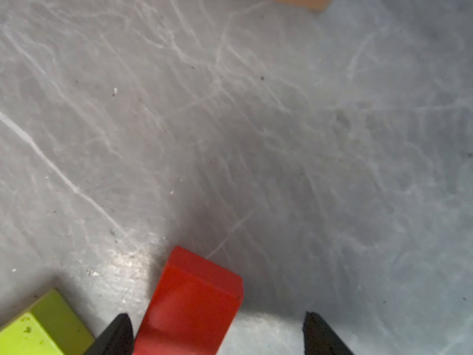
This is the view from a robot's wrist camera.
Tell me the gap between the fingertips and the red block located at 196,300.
Approximately 13 mm.

